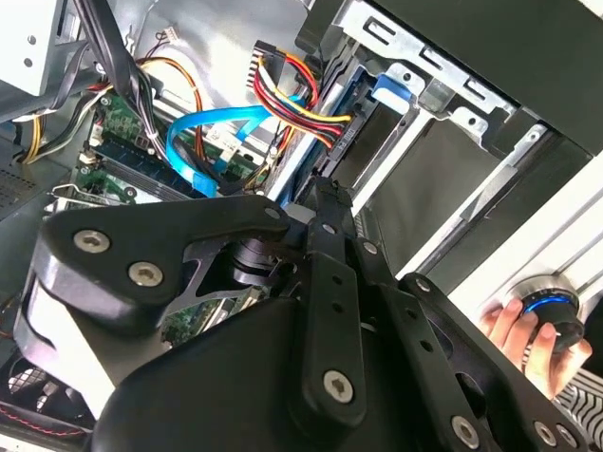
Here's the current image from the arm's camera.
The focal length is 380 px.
The camera is separated from the spot at (416, 208) by 27 cm.
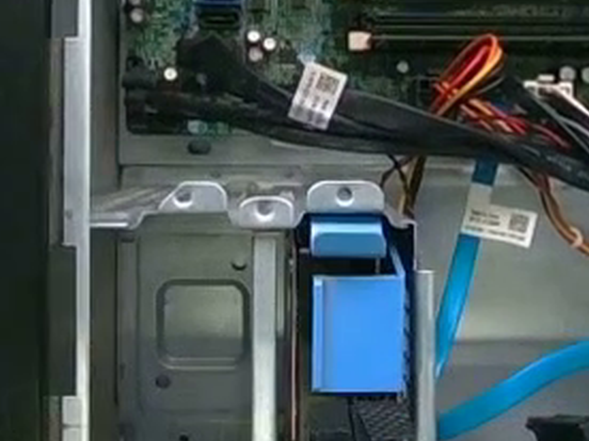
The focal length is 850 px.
The camera is separated from the spot at (182, 320) by 35 cm.
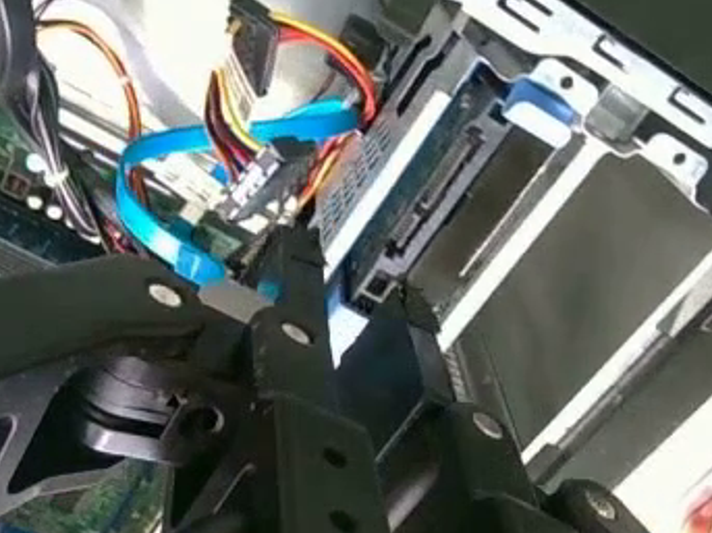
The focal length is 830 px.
The camera is separated from the spot at (509, 438) by 12 cm.
